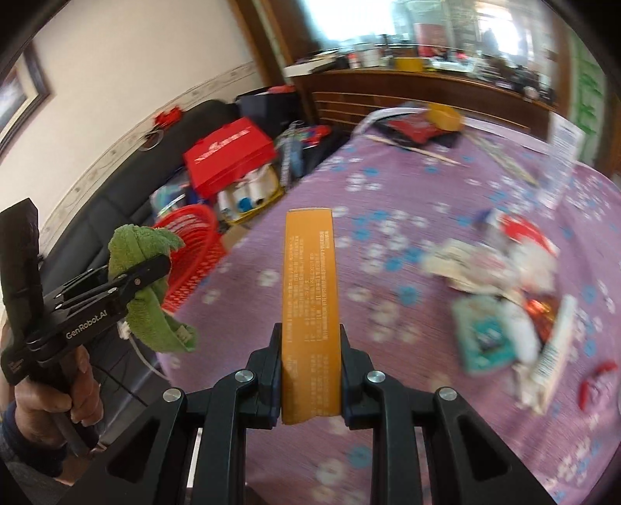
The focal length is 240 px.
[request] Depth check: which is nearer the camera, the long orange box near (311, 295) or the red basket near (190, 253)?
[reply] the long orange box
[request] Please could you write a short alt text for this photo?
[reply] A black gripper holds a slim carton in a cluttered room, with a person's hand on a second device at the left.
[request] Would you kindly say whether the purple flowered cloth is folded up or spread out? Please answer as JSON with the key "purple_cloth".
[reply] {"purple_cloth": "spread out"}
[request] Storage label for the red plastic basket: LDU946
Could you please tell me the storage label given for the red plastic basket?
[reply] The storage label for the red plastic basket is LDU946.
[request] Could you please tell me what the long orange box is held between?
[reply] The long orange box is held between the two black jaws of the gripper.
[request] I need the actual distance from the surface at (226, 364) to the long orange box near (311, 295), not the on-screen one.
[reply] 191 millimetres
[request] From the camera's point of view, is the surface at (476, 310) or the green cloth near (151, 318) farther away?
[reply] the surface at (476, 310)
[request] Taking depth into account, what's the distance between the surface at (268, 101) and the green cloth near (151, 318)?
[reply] 1136 millimetres
